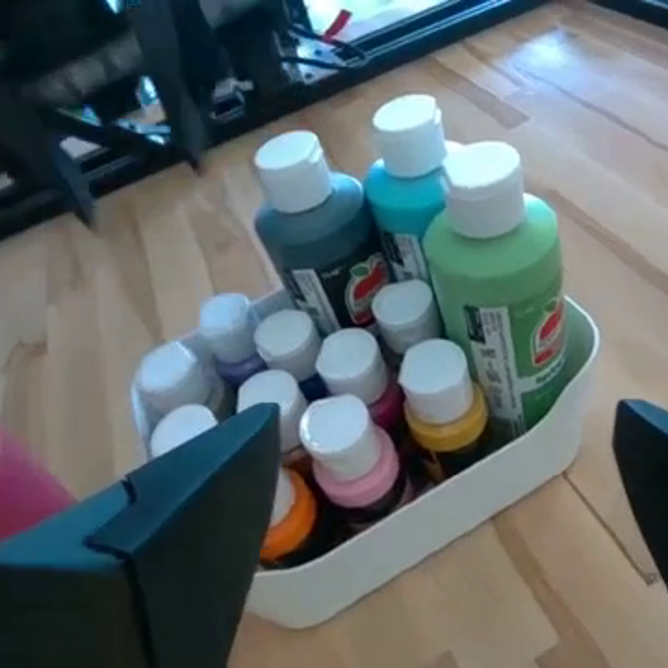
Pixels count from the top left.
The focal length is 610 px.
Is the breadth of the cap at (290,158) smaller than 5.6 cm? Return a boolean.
true

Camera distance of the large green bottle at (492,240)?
approximately 21.0 cm

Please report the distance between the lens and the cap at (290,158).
approximately 23.7 cm

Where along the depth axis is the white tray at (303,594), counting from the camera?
approximately 25.2 cm

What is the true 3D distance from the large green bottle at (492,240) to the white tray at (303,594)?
approximately 16.4 cm

